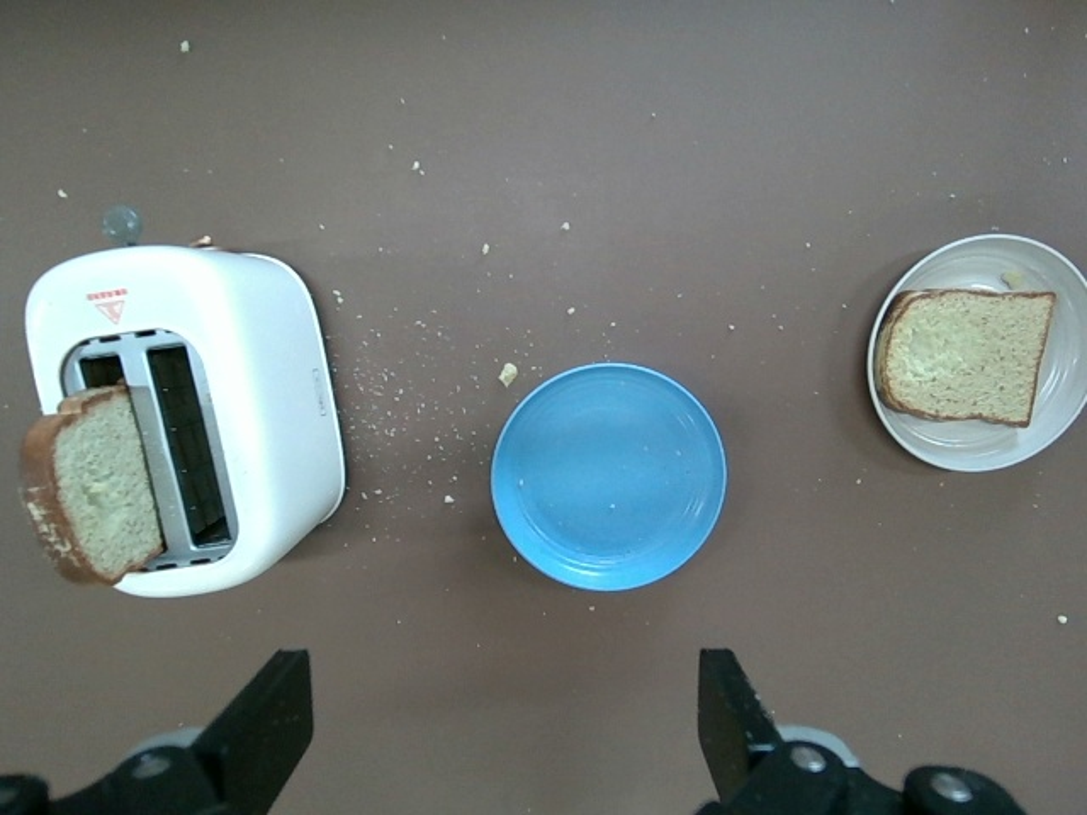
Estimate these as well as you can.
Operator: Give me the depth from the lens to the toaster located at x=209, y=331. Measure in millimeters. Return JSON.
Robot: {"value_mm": 393}
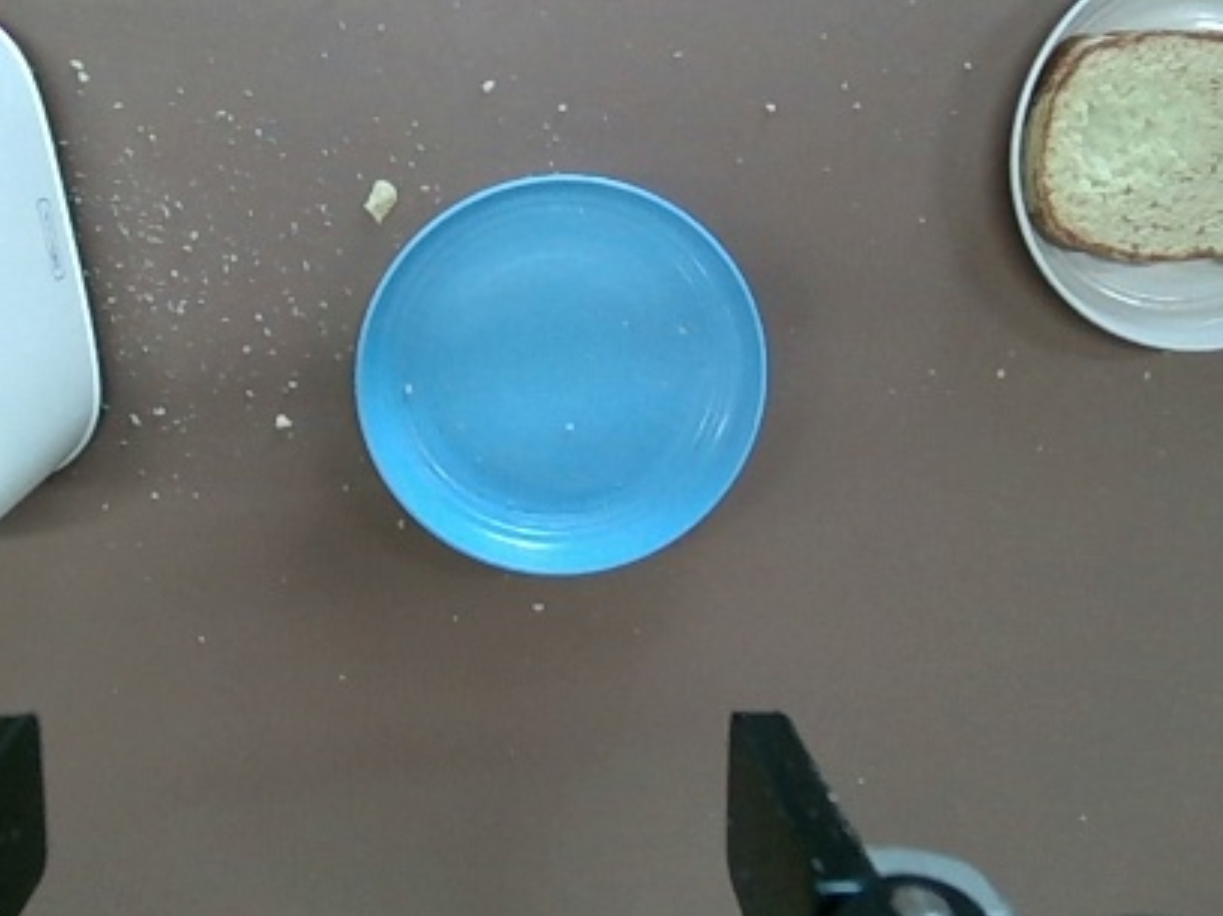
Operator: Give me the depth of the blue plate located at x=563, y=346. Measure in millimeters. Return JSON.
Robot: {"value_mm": 575}
